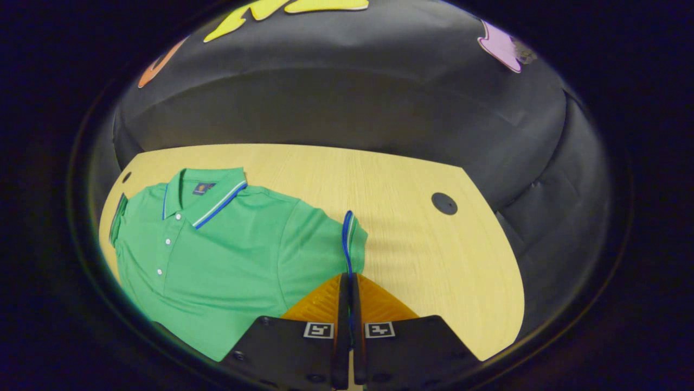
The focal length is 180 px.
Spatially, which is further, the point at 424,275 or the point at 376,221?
the point at 376,221

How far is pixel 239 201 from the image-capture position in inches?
8.27

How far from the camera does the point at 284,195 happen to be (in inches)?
9.17

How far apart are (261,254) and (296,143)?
0.266 m

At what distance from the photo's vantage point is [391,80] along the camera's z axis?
222mm

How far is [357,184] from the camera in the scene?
27.6cm

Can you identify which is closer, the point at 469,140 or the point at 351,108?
the point at 351,108

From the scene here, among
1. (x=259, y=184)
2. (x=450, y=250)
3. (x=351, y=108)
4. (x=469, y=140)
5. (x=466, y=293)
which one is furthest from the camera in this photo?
(x=469, y=140)

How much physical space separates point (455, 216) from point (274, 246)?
27.7cm

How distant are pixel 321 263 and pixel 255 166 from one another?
0.712 feet

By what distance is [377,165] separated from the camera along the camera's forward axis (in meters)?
0.326

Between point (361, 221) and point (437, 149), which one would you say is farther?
point (437, 149)

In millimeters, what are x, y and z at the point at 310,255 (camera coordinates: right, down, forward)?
(-40, 67, 176)

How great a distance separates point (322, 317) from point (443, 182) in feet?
1.136

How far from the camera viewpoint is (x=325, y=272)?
16.5 centimetres

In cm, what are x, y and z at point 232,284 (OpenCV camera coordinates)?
(-11.4, 9.5, 12.5)

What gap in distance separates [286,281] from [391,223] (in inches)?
6.04

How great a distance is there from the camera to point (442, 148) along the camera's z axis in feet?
1.124

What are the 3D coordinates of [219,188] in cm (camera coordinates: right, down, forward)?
(-19.1, -2.0, 21.0)

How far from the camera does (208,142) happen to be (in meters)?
0.294

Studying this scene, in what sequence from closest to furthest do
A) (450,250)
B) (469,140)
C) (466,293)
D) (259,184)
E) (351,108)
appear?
(466,293), (450,250), (259,184), (351,108), (469,140)

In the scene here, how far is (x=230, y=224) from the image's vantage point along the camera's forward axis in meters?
0.181

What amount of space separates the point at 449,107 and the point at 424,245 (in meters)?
0.295
